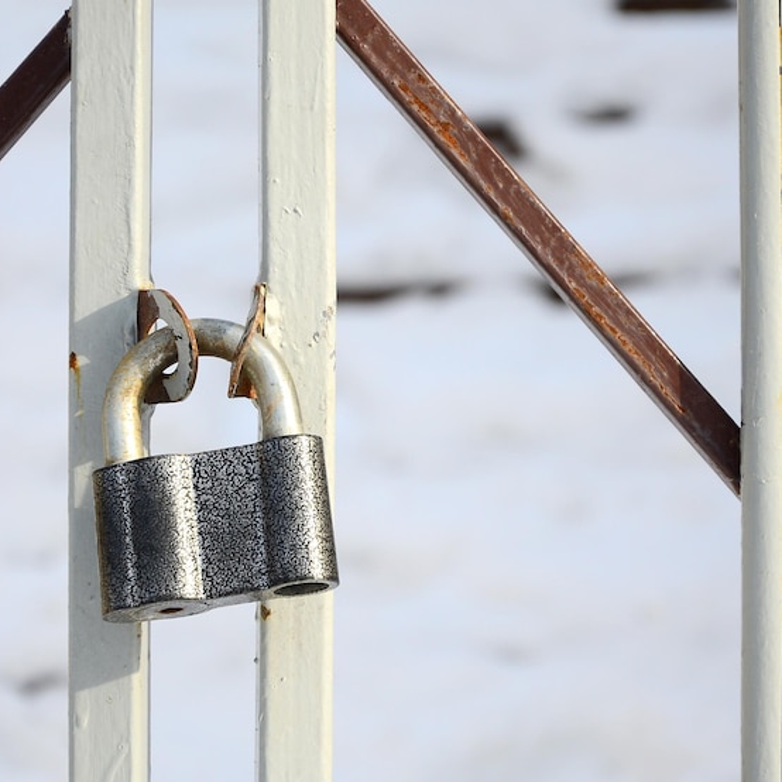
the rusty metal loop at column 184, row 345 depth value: 72 cm
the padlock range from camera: 69 cm
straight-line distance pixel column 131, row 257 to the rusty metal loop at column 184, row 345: 5 cm
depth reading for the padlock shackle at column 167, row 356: 72 cm
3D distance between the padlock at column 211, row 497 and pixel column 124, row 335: 9 cm
